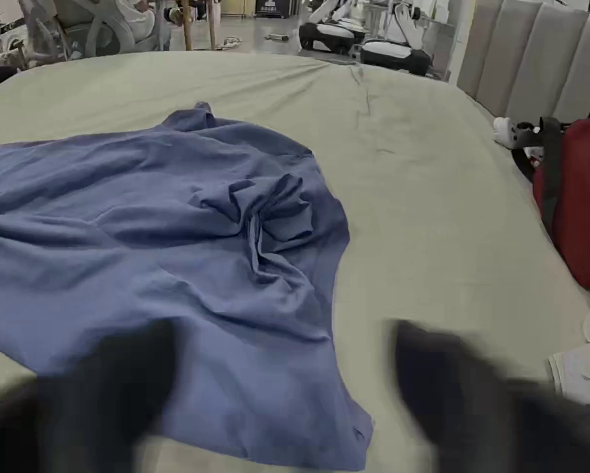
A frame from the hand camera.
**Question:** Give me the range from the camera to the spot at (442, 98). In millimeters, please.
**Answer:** 607 mm

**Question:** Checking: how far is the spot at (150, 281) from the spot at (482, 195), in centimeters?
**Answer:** 40.2 cm

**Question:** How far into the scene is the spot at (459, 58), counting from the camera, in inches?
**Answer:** 80.6 in

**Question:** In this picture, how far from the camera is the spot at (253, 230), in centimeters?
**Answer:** 22.5 cm

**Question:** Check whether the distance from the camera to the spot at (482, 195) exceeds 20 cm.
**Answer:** yes

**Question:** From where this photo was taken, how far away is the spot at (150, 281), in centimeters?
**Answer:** 19.5 cm

